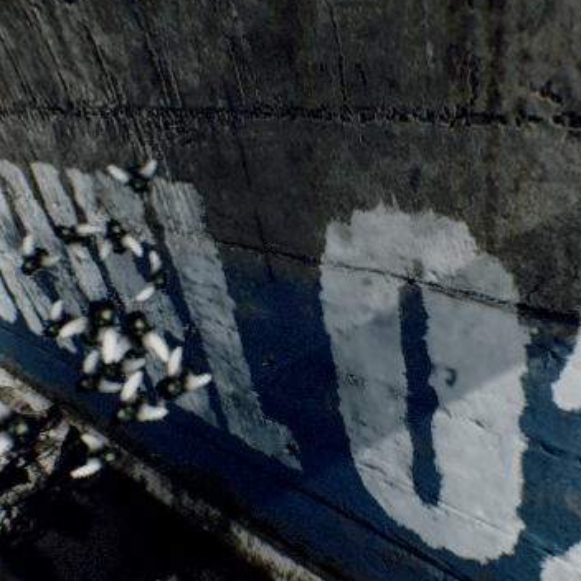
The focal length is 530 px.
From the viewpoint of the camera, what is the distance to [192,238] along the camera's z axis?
5.34ft

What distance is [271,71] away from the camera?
1.12 m

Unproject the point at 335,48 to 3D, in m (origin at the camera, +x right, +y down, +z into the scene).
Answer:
(0.09, -0.44, 0.99)

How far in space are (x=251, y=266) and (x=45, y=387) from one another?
109 inches

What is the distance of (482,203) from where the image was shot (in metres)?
0.91

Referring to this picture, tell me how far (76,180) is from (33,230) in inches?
25.0

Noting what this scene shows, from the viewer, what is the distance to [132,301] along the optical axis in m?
2.12

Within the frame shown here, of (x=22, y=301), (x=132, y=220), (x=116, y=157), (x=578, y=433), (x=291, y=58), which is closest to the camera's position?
(x=578, y=433)

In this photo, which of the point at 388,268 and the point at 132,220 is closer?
the point at 388,268

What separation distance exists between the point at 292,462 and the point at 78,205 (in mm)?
1202

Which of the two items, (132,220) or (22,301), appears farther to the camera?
(22,301)

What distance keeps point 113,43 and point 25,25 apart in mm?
424

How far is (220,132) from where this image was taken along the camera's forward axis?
1.32 m

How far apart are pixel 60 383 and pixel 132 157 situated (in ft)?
7.27

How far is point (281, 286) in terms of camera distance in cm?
143

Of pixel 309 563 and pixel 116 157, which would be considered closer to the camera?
pixel 116 157

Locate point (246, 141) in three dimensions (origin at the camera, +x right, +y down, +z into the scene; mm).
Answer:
(-90, -342, 1271)

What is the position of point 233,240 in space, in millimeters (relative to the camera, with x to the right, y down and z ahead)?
(-143, -133, 1485)

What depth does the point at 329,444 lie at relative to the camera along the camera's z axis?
1.63 meters

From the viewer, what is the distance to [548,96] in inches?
29.8

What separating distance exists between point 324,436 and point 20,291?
6.95 ft

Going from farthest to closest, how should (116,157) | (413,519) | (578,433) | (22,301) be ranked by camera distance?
(22,301), (116,157), (413,519), (578,433)

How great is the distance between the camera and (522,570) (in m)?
1.26
